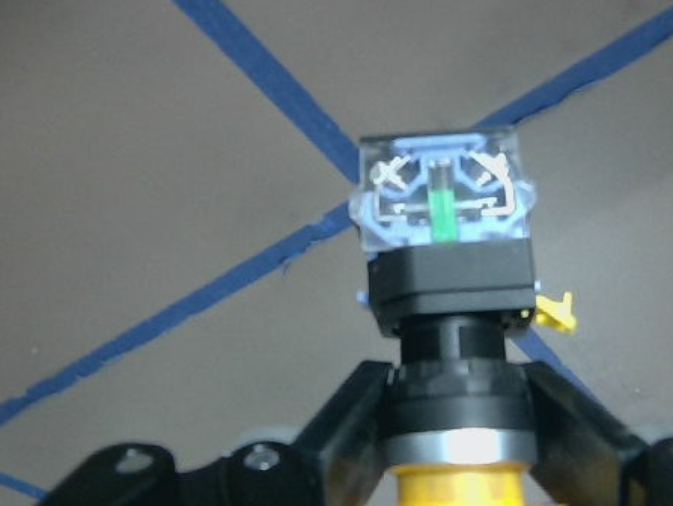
How far is pixel (x=148, y=446) from where the picture was taken?
Options: 4.3in | 9.5in | 2.0in
4.3in

What's the z-distance of pixel (x=670, y=386) from the camera?
Options: 12.2in | 8.1in
12.2in

Estimate the distance between the camera and pixel (x=331, y=178).
Options: 14.2in | 22.8in | 8.8in
8.8in

Find which of pixel (x=339, y=267) and pixel (x=65, y=482) lies farther from the camera.
Options: pixel (x=339, y=267) | pixel (x=65, y=482)
pixel (x=339, y=267)

Estimate the true distance between pixel (x=148, y=446) and pixel (x=331, y=178).
Options: 2.6in | 19.4in | 5.0in | 9.9in
5.0in

Estimate how far from the lens pixel (x=387, y=89) is.
Options: 4.4in | 7.9in | 1.4in | 2.5in
7.9in

What's the depth of pixel (x=175, y=238) in this frame?
Options: 6.4in | 9.5in
9.5in

